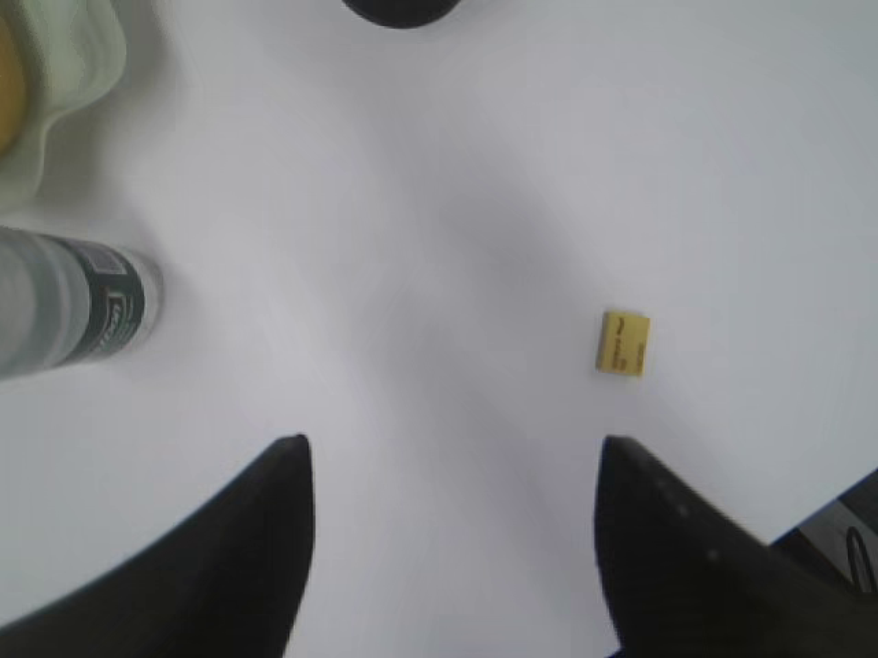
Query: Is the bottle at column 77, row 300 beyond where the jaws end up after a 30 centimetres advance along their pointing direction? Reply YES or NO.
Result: NO
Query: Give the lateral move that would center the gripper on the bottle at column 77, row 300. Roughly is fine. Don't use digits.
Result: Left fourteen centimetres
